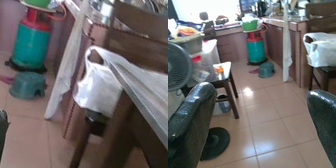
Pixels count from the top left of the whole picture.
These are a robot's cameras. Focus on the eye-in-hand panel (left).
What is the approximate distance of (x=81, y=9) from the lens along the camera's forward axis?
4.979 feet

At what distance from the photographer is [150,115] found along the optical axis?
0.43 meters

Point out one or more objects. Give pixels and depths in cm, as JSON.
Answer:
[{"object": "table", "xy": [158, 127], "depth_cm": 39.6}]

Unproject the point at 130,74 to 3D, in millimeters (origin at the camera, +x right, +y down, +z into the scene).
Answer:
(100, -21, 605)

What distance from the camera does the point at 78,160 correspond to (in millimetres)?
1066

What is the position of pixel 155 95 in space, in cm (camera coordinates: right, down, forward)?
(13.5, 2.2, 52.0)

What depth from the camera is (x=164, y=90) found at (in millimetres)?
565

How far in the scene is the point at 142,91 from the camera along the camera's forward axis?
51.9 centimetres

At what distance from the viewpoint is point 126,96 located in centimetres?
58.5

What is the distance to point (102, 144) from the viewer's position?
27.43 inches

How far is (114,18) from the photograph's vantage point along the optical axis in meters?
1.31
